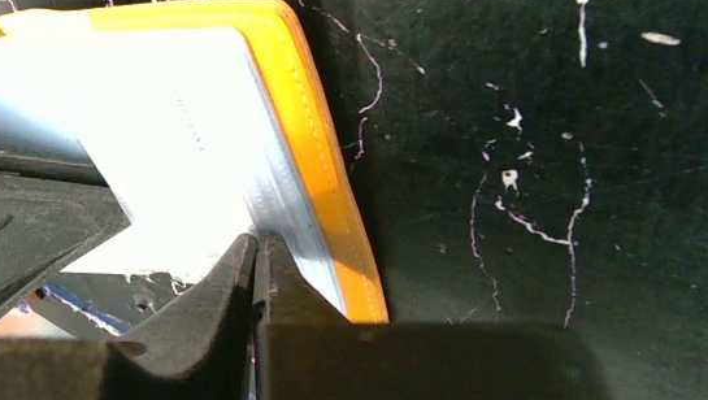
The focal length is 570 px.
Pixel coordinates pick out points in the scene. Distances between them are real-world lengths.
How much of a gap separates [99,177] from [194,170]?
0.041 m

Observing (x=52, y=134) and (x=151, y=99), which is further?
(x=52, y=134)

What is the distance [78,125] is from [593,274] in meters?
0.132

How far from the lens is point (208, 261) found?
0.172 m

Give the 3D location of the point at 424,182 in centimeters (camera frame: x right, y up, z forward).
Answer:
(1.4, 0.4, 12.3)

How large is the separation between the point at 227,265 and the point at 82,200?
6.8 cm

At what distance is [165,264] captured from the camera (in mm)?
183

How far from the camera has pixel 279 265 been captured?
0.379ft

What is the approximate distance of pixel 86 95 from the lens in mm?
139

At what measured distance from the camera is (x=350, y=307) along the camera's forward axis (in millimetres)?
159

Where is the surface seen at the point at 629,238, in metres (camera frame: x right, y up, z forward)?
(0.049, -0.007, 0.108)

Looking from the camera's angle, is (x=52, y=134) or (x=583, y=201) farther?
(x=52, y=134)

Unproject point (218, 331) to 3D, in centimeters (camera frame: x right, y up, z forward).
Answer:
(-1.9, -1.9, 7.9)

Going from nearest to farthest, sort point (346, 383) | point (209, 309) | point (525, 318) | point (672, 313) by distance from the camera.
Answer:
1. point (346, 383)
2. point (209, 309)
3. point (672, 313)
4. point (525, 318)

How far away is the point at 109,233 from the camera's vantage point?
6.55 inches

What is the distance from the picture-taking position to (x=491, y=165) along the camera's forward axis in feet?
0.367

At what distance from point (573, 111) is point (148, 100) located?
0.093 metres

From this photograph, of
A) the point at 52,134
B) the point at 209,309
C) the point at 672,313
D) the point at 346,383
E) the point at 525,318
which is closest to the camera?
the point at 346,383

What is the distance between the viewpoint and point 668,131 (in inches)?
3.61

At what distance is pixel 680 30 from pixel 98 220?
0.487 ft

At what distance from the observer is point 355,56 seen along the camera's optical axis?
110 millimetres

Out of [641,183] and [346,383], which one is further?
[641,183]

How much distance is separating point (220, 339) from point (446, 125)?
6.0 centimetres
